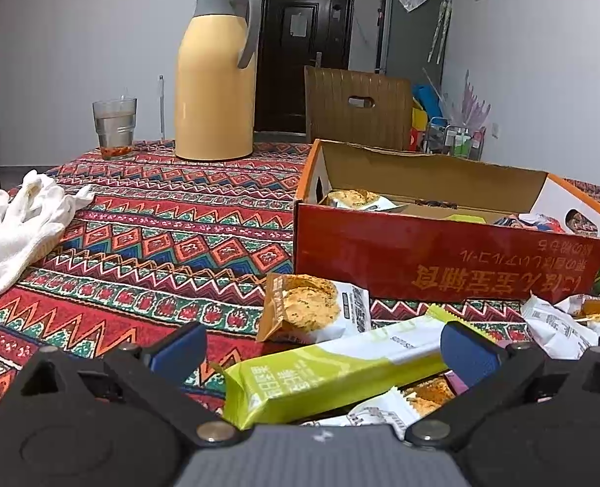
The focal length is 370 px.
Tell me the distance between the camera and the cracker pack at (x=311, y=309).
~21.7 centimetres.
depth from camera for pixel (x=47, y=23)
~222.2 centimetres.
Give the depth of the yellow thermos at (x=215, y=74) relative to the camera.
~52.7 centimetres.
Under 11 centimetres from the camera, the green bar at (x=331, y=378)? Answer yes or no.
No.
What depth does the camera see pixel (x=519, y=103) at?
~148.3 centimetres.
